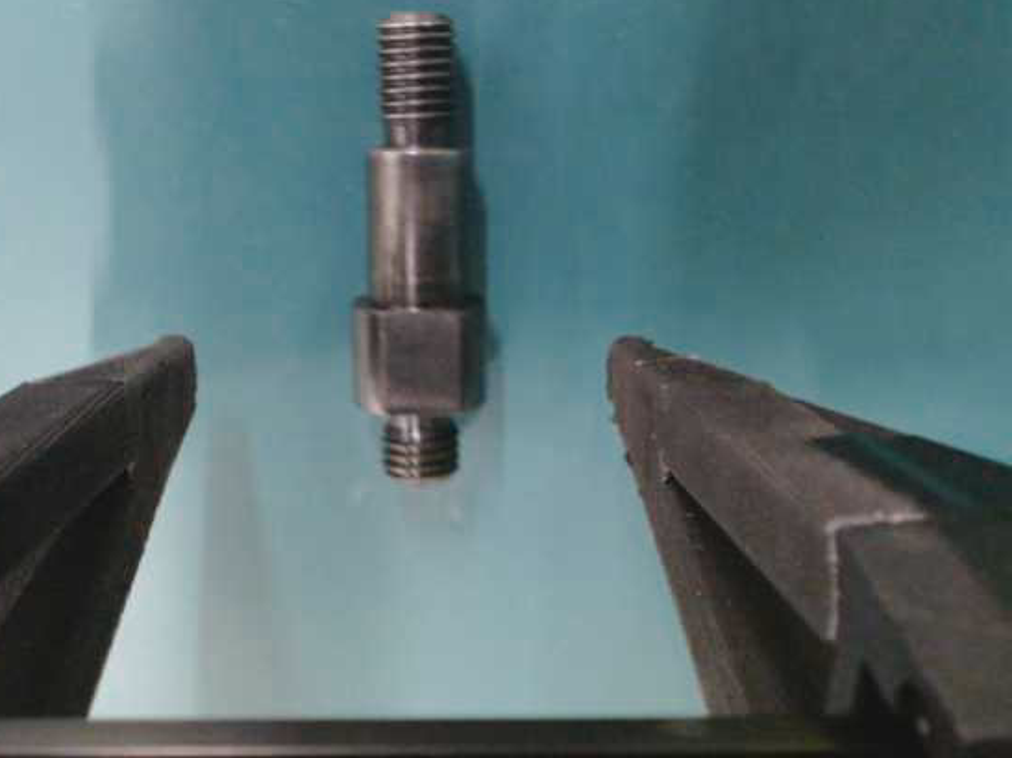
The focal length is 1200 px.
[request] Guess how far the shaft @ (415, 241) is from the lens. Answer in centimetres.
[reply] approx. 14.4 cm
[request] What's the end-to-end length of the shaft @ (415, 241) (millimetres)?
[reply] approx. 57 mm
